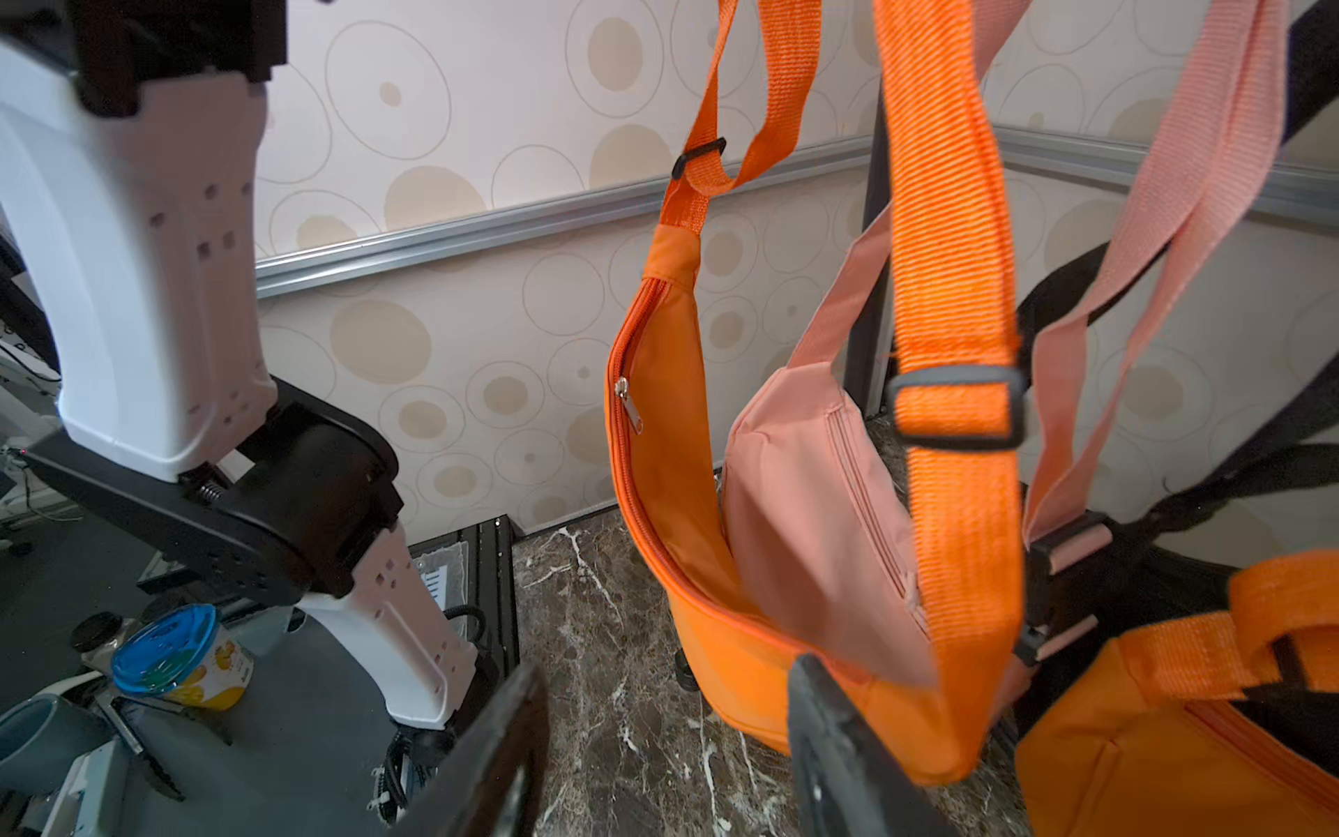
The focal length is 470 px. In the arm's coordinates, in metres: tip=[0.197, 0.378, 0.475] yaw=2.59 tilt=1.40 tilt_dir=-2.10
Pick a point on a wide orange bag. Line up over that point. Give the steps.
Wide orange bag: pixel (950, 210)
Spot straight below the gripper: below the image
Gap right in the image ≈ 0.065 m
Gap up in the image ≈ 0.058 m
Image right, in the arm's axes = (cos(yaw), sin(yaw)) = (cos(2.59), sin(2.59)) = (-0.852, 0.524)
Image up, in the arm's axes = (-sin(yaw), cos(yaw)) = (-0.524, -0.852)
Move = gap right × image right + gap up × image up = 0.065 × (-0.852, 0.524) + 0.058 × (-0.524, -0.852) = (-0.086, -0.015) m
Target = tip + move = (0.197, 0.378) + (-0.086, -0.015) = (0.111, 0.363) m
Length of the move = √((-0.086)² + (-0.015)²) = 0.087 m
Lined up before moving (within 0.02 m)? 0.087 ≥ 0.02, so no
